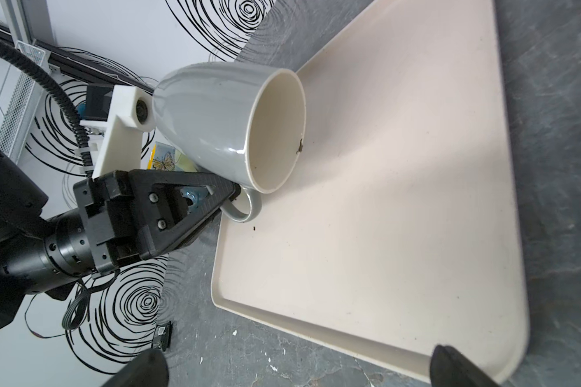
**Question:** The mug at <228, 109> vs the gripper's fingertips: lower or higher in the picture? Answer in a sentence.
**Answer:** The mug at <228, 109> is higher in the picture.

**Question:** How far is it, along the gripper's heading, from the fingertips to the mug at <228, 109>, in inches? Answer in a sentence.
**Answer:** The fingertips would draw level with the mug at <228, 109> after a forward move of 4.6 in.

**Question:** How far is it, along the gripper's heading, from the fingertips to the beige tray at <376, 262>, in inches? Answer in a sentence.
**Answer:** The fingertips would draw level with the beige tray at <376, 262> after a forward move of 3.9 in.

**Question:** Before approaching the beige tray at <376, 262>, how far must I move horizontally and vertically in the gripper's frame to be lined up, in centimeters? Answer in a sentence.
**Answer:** The sideways and vertical offset from the gripper's axis to the beige tray at <376, 262> is 5.5 cm to the right and 3.6 cm down.

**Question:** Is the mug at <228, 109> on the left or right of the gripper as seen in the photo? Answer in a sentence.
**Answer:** In this image, the mug at <228, 109> sits on the gripper's left.

